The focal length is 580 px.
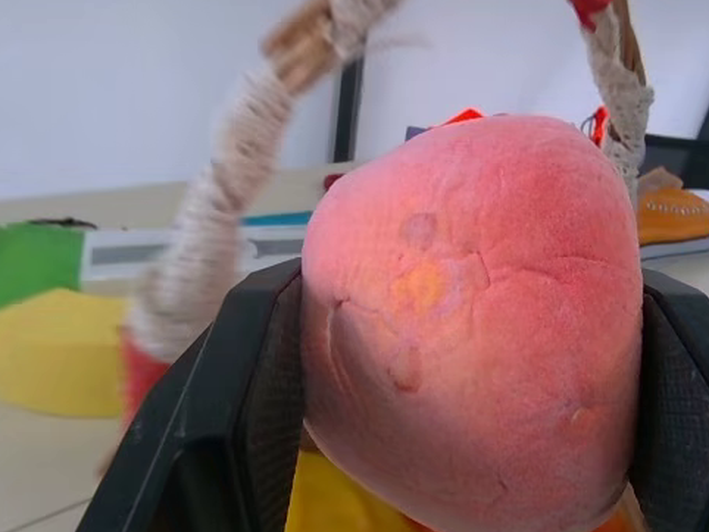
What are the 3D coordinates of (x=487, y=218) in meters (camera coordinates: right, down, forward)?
(0.018, -0.006, 0.077)

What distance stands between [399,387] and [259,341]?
0.066 ft

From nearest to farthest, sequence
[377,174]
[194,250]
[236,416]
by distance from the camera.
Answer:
[236,416] → [377,174] → [194,250]

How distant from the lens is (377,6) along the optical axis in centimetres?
13.5

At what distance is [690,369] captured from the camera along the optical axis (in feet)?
0.214

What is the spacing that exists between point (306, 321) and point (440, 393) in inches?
0.94

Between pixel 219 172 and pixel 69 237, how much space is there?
1.123 feet

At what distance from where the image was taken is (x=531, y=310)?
0.072 m

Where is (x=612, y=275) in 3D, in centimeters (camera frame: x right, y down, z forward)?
(3.4, 0.1, 7.4)

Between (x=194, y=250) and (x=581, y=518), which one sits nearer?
(x=581, y=518)

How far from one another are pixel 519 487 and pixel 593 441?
0.43 inches

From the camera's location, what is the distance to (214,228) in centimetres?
14.0

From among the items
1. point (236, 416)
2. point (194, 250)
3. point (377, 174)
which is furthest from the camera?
point (194, 250)

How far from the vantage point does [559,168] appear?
0.262 feet

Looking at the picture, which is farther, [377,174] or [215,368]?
[377,174]

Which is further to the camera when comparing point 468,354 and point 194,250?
point 194,250

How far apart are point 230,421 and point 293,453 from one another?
20 mm

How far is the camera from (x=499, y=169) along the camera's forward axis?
0.080m

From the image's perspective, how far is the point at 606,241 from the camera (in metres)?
0.077

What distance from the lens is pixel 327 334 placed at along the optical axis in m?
0.085

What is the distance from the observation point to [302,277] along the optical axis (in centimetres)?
9.2

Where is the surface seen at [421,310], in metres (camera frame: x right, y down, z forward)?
(0.009, 0.006, 0.077)

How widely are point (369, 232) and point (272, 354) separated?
0.072 ft
